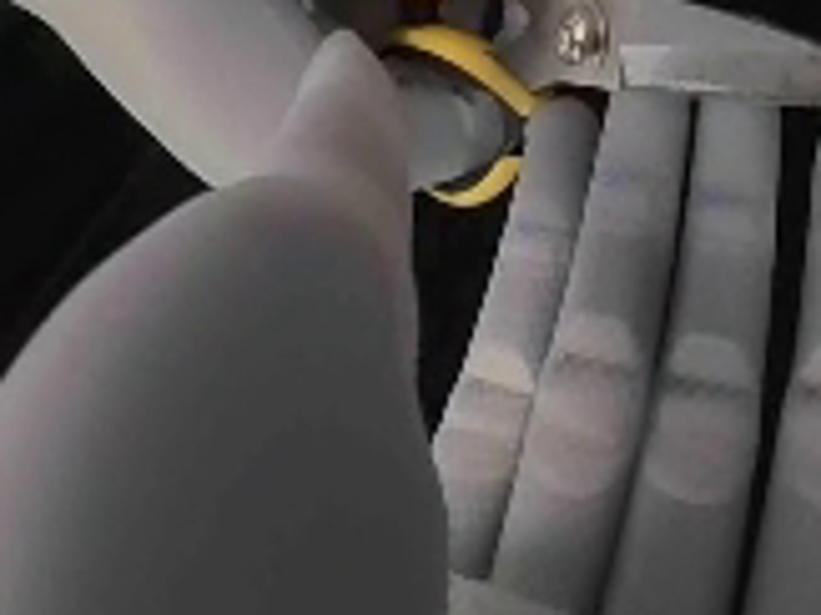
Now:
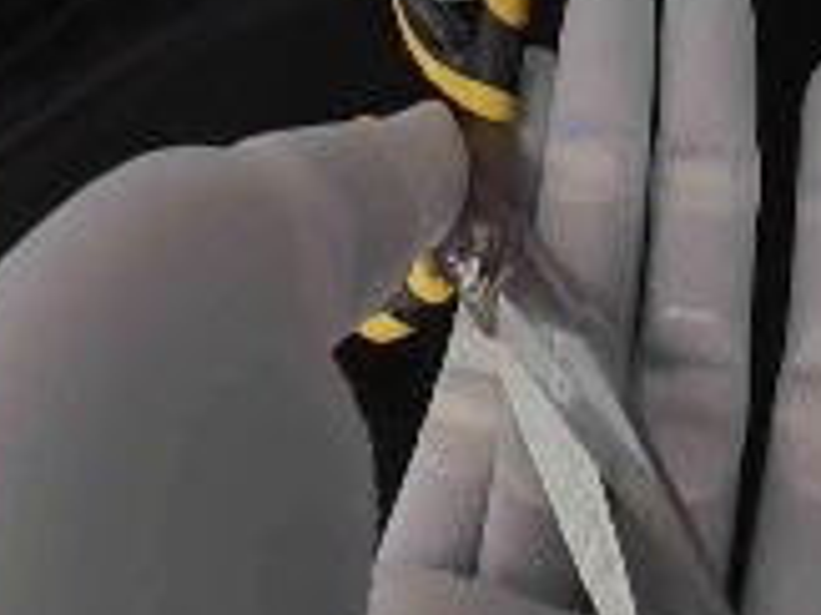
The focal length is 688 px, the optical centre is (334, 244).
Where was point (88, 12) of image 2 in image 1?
[106, 231]
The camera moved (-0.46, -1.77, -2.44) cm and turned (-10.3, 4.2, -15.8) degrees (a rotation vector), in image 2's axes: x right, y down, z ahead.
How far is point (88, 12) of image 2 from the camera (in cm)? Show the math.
In image 1: (106, 231)
Lens distortion: too large to triangulate
Estimated depth ≈ 125.1 cm
